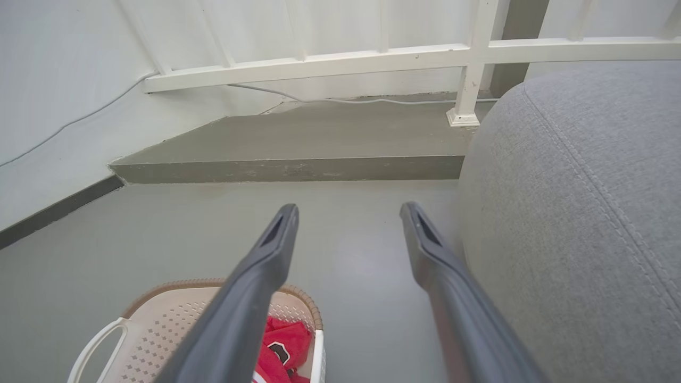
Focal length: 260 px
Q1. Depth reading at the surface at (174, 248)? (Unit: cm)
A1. ~57.9 cm

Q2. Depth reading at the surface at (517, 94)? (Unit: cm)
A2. ~29.0 cm

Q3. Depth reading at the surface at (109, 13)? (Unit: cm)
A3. ~57.3 cm

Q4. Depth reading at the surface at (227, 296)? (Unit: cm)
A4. ~6.6 cm

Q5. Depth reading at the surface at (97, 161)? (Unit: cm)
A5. ~71.0 cm

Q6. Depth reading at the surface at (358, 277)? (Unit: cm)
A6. ~47.4 cm

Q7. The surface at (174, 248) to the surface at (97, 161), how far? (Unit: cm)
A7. ~39.5 cm

